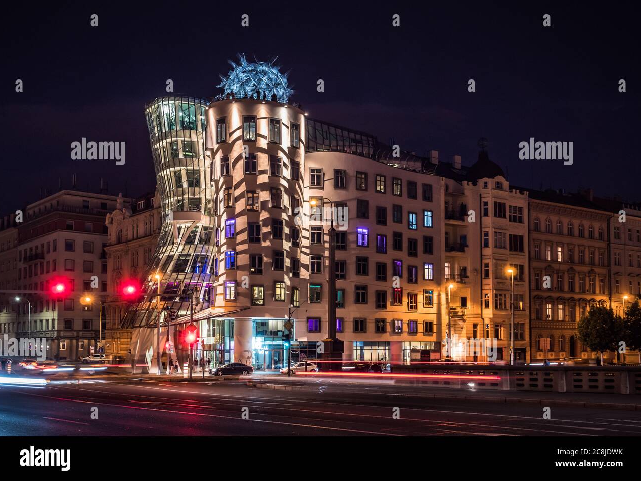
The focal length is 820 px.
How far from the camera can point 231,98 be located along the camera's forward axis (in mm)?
71945

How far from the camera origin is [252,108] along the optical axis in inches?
2815

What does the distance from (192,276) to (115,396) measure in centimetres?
4153

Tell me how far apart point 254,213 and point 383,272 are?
15556 mm

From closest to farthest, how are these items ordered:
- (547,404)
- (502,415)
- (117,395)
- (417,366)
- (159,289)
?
(502,415)
(547,404)
(117,395)
(417,366)
(159,289)

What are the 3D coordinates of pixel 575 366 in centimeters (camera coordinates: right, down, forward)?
(1068, 527, 3418)

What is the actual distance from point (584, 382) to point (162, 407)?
58.2 feet

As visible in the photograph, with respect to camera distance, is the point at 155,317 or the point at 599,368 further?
the point at 155,317

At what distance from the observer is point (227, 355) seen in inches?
2734

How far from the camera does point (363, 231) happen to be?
255ft

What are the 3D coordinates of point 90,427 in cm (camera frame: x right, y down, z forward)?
(-550, 447, 1957)

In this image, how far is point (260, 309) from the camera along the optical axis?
69630 millimetres

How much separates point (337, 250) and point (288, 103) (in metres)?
14.2

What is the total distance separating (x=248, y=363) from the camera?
224ft

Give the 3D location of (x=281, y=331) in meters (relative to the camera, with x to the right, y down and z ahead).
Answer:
(-3.41, 7.93, 71.07)

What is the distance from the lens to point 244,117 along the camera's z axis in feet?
234

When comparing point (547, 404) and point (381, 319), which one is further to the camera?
point (381, 319)

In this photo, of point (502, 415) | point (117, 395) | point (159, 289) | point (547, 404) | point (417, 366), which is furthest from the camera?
point (159, 289)

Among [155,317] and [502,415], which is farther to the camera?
[155,317]

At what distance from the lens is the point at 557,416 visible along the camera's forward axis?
926 inches

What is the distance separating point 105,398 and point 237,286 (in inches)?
1447

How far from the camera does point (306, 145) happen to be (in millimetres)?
79126

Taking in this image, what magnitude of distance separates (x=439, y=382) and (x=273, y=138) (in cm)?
3685
